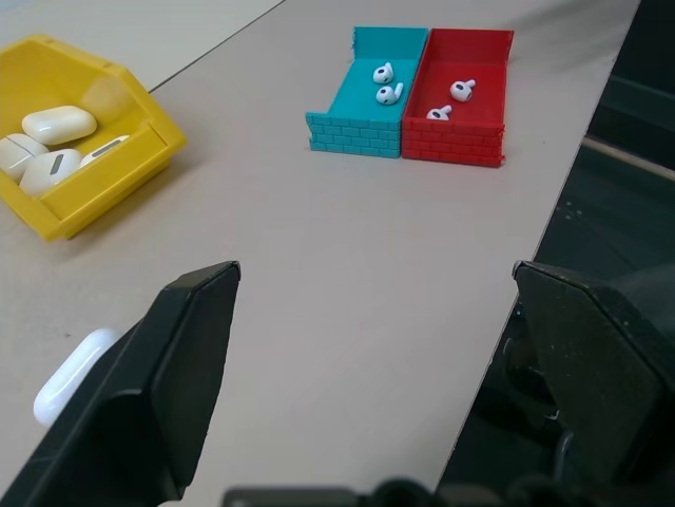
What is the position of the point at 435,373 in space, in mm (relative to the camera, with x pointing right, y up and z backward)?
(50, -60, -209)

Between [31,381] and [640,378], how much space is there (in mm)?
284

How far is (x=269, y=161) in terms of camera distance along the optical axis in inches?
12.73

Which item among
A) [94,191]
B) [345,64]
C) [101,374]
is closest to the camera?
[101,374]

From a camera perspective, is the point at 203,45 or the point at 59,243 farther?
the point at 203,45

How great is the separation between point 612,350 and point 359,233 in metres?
0.205

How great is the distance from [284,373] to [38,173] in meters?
0.271

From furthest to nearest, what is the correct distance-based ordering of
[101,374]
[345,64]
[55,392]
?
[345,64] > [55,392] > [101,374]

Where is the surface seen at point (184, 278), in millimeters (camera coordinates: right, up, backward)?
(-32, -5, -87)

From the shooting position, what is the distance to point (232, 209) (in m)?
0.295

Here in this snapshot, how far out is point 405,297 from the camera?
23.7cm

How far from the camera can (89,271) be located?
0.276m

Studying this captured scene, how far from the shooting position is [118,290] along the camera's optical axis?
26.4 cm

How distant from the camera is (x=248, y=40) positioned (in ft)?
1.485

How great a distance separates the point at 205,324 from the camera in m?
0.078

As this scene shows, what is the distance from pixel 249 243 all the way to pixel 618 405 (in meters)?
0.235

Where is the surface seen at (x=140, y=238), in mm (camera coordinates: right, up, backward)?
(-138, 12, -289)

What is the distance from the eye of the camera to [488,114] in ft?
1.055

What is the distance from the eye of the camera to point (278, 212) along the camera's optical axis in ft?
0.949

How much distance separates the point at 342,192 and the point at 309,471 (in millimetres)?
179

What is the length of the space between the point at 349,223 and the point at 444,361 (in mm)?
110

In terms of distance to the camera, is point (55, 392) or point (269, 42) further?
point (269, 42)

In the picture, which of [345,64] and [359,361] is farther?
[345,64]
